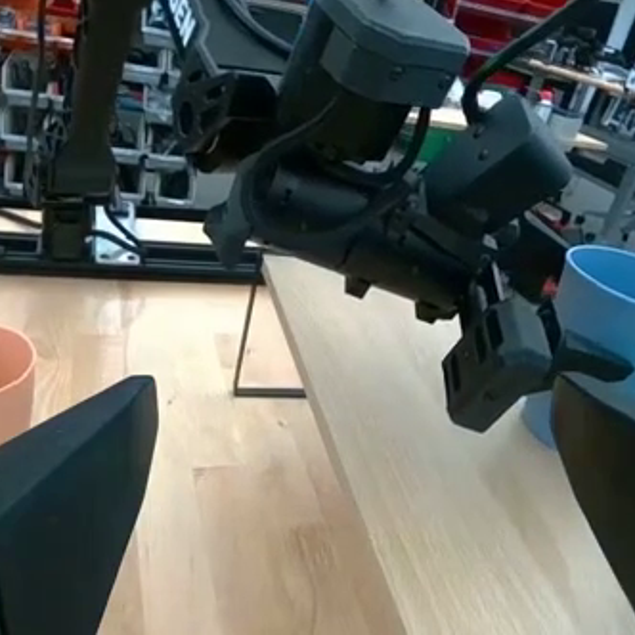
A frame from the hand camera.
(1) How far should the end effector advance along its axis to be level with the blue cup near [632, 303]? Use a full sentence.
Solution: Along where the gripper points, the separation between its tips and the blue cup near [632, 303] is 187 mm.
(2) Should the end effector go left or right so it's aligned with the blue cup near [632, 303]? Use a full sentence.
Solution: The lateral correction needed for the blue cup near [632, 303] is to the right.
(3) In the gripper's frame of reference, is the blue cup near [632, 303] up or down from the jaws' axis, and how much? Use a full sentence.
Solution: The up/down move of the end effector in its own frame that lines it up with the blue cup near [632, 303] is 55 mm down.
